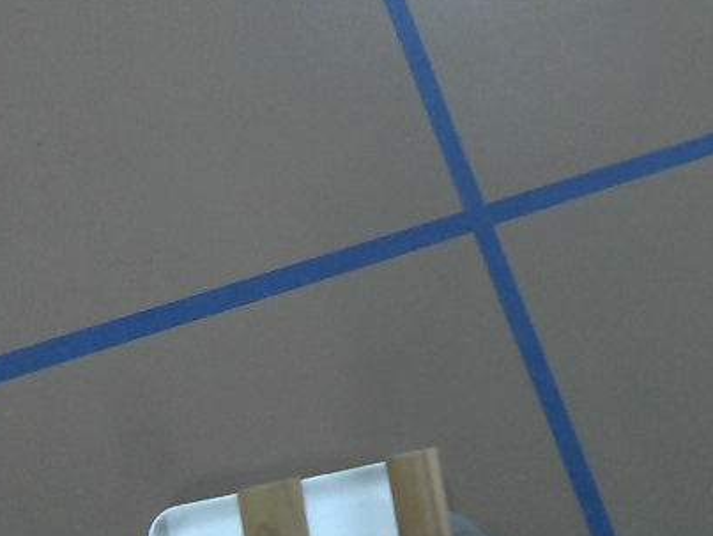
Where along the depth axis is point (646,121), counting from the camera?
=> 38.8 cm.
What is the depth value of point (165,121)?
=> 35.0 cm.
Quick one: depth of point (199,248)?
=> 33.7 cm.
Give the depth of point (565,377) relative to the camera.
=> 34.7 cm.
